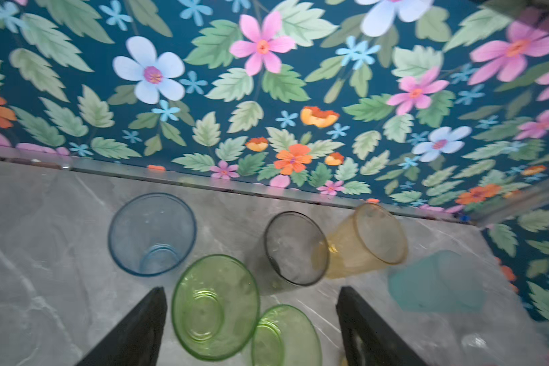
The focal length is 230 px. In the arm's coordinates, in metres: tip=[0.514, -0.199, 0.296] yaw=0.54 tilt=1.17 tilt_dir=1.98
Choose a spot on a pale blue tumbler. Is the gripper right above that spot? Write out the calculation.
Pale blue tumbler: pixel (439, 284)
Spot straight below the gripper: (190, 350)
Offset right in the picture ≈ 0.341 m
Offset up in the picture ≈ 0.067 m
Picture right, in the arm's axes = (cos(yaw), sin(yaw)) = (cos(0.54), sin(0.54)) = (0.858, 0.514)
Picture up, in the arm's axes = (-sin(yaw), cos(yaw)) = (-0.514, 0.858)
Move = offset right * picture right + offset up * picture up = 0.341 * (0.858, 0.514) + 0.067 * (-0.514, 0.858) = (0.258, 0.233) m
Goal = tip + move = (0.514, -0.199) + (0.258, 0.233) = (0.772, 0.034) m
Distance to move = sqrt(0.258^2 + 0.233^2) = 0.348 m
Lined up (within 0.02 m)? 0.348 >= 0.02, so no
